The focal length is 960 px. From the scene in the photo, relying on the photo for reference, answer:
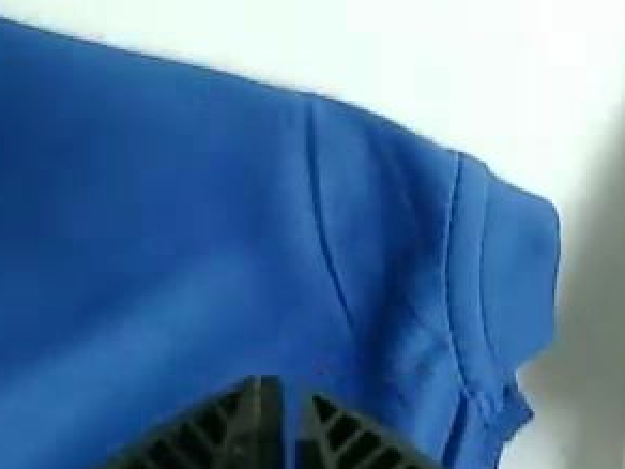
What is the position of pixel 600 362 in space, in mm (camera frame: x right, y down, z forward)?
(69, 31, 230)

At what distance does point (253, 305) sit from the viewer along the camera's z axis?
0.728 feet

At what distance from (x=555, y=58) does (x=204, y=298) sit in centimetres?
10.5

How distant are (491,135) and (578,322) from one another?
0.05 m

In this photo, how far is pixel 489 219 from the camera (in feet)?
0.71

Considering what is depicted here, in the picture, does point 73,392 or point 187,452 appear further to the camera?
point 73,392

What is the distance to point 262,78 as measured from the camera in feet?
0.77

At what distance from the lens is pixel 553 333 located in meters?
0.23

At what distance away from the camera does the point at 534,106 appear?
0.784ft

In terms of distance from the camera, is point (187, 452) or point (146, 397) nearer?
point (187, 452)

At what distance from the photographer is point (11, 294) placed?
0.22m

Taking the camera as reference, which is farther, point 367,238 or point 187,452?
point 367,238

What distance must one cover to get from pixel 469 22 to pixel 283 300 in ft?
0.28

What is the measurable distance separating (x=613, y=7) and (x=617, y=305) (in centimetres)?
7.5

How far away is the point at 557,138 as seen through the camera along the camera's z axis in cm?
23.8

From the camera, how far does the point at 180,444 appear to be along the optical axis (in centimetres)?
12.0

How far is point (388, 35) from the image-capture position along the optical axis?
23.8cm

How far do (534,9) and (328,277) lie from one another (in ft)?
0.28

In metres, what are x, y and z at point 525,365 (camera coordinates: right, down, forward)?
(0.051, 0.031, 0.228)

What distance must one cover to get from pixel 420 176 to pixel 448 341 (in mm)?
38

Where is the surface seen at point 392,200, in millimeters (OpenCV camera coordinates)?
(18, -8, 219)
